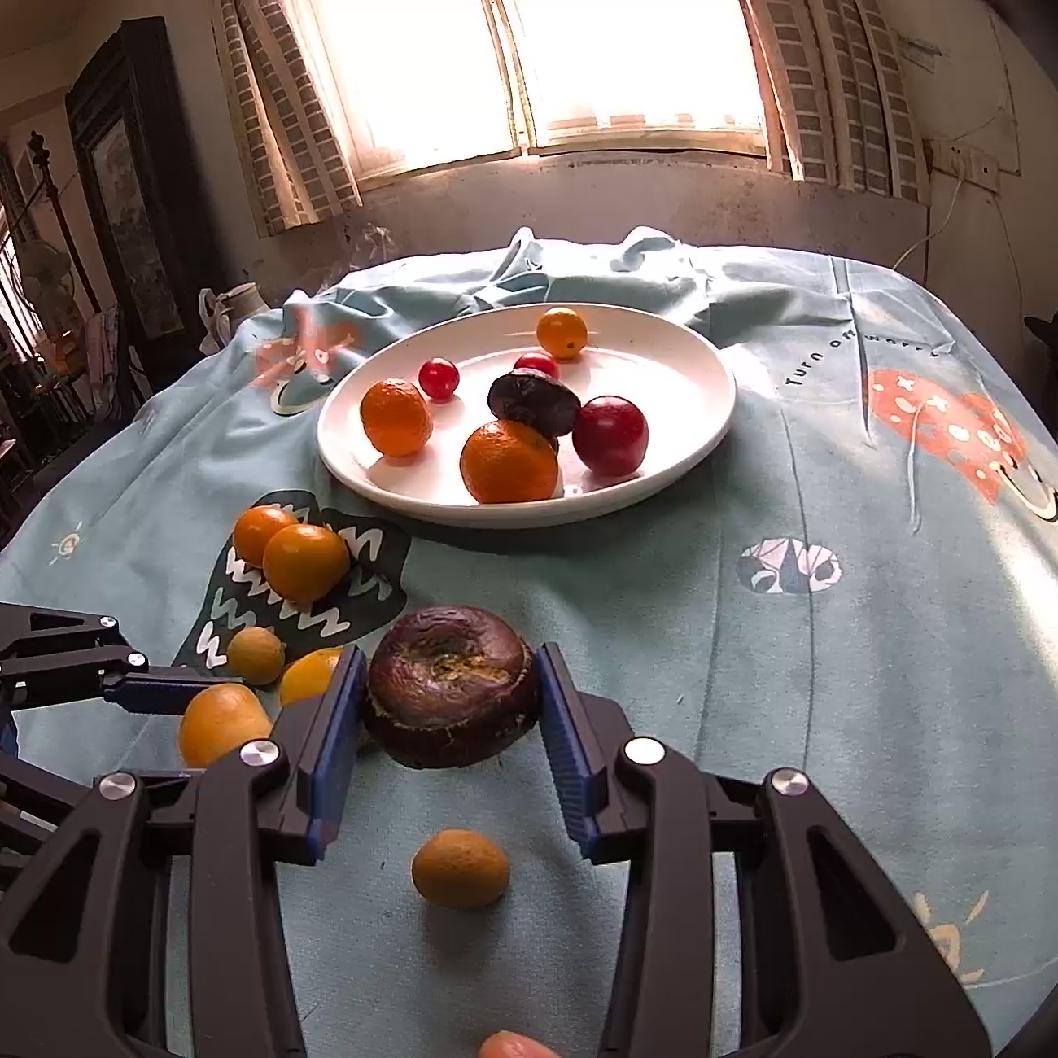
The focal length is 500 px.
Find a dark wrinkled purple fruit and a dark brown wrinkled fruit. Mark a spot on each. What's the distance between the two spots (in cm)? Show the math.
Dark wrinkled purple fruit: at (526, 395), depth ≈ 21.4 cm
Dark brown wrinkled fruit: at (453, 681), depth ≈ 10.5 cm
Gap across the image ≈ 9.8 cm
Depth gap = 21.4 - 10.5 = 10.9 cm
Straight-line distance = √(gap across the image² + depth gap²) = √(9.8² + 10.9²) = 14.7 cm
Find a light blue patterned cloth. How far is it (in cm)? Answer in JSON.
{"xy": [869, 596], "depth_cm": 14.7}
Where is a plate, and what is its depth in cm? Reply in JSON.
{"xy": [644, 358], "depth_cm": 32.1}
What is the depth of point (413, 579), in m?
0.215
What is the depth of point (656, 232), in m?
0.545
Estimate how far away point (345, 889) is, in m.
0.132
